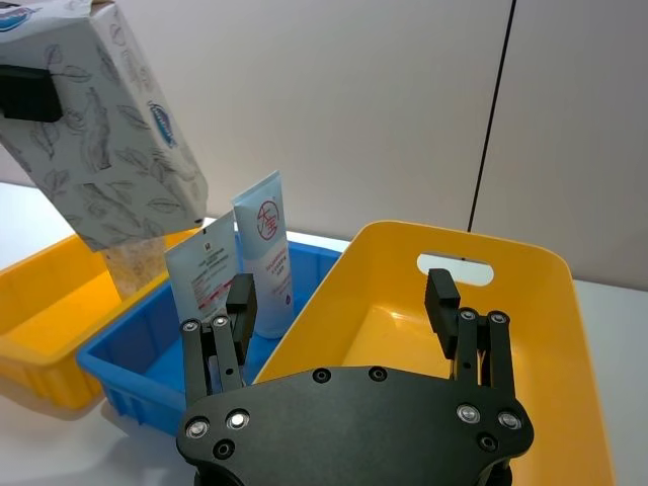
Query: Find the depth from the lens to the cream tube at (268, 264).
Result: The distance from the camera to the cream tube at (268, 264) is 15.4 inches.
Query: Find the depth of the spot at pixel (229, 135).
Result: The distance from the camera to the spot at pixel (229, 135) is 23.3 inches.
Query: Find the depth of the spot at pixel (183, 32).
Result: The distance from the camera to the spot at pixel (183, 32) is 20.6 inches.
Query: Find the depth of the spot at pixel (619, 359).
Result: The distance from the camera to the spot at pixel (619, 359) is 15.9 inches.
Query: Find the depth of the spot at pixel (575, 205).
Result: The distance from the camera to the spot at pixel (575, 205) is 18.6 inches.
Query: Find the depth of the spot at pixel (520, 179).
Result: The distance from the camera to the spot at pixel (520, 179) is 18.7 inches.
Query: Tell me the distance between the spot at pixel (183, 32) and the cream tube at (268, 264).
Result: Taking depth into account, the spot at pixel (183, 32) and the cream tube at (268, 264) are 13.9 inches apart.
